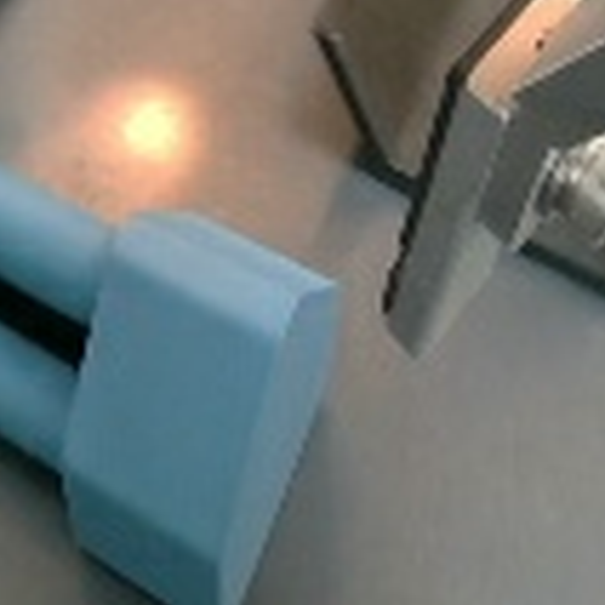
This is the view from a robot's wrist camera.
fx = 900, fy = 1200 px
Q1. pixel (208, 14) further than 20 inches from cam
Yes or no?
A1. no

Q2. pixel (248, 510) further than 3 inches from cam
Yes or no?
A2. yes

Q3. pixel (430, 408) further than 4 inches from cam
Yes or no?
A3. yes

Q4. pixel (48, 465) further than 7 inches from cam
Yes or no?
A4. yes

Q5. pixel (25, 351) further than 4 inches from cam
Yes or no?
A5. yes

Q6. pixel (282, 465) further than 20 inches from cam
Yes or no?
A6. no

